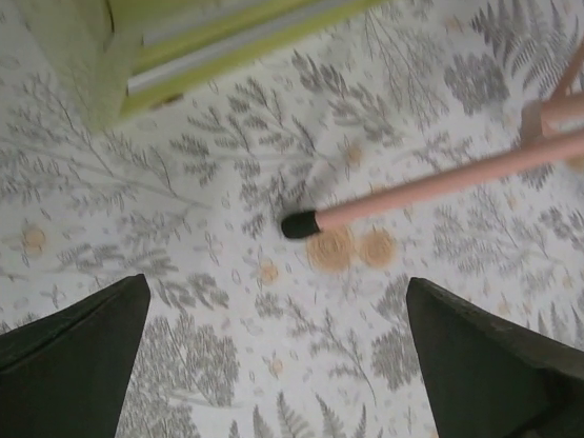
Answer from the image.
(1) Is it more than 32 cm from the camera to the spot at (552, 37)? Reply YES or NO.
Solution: YES.
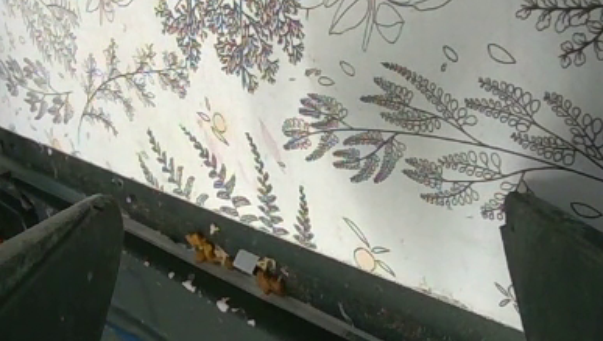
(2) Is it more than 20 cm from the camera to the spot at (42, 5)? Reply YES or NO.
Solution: YES.
